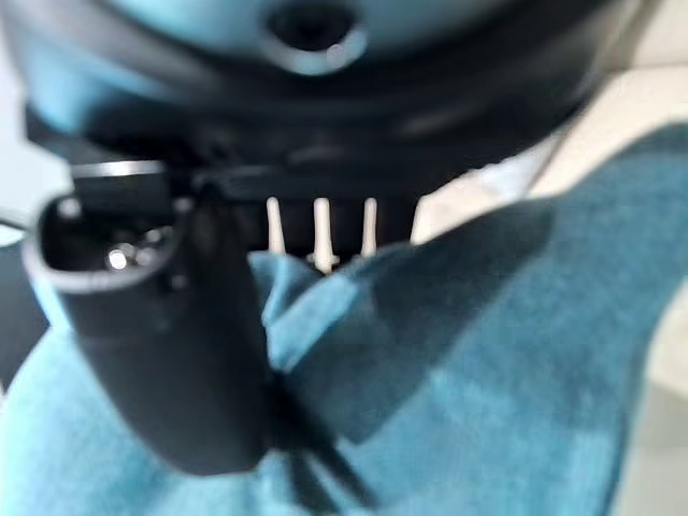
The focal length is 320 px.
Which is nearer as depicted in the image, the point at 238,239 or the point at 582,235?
the point at 238,239

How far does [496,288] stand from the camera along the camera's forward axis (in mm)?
97

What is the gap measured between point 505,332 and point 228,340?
75 millimetres

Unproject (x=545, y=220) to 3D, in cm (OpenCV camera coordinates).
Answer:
(6.1, -1.5, 9.9)

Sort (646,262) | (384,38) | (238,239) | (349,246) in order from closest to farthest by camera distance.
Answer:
(384,38) < (238,239) < (646,262) < (349,246)

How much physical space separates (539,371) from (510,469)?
2.7 centimetres

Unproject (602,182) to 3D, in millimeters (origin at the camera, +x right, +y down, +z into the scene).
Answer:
(78, -26, 97)

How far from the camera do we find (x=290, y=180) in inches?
2.69

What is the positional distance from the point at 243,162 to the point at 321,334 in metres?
0.06

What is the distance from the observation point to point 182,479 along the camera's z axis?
9.3 cm

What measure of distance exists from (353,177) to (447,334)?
56 millimetres

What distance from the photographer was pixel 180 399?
6.8 centimetres

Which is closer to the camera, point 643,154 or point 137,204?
point 137,204

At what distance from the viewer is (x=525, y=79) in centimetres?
4.8

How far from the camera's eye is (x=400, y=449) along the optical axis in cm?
8.9

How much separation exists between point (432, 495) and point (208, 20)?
4.36 inches

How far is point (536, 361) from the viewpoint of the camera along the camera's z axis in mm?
91

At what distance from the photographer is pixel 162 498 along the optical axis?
0.320ft

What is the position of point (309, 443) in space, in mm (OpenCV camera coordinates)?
(-10, 49, 91)

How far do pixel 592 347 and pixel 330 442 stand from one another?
3.06 inches

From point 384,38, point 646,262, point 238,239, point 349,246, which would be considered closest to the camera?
point 384,38

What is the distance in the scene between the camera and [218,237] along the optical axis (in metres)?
0.06
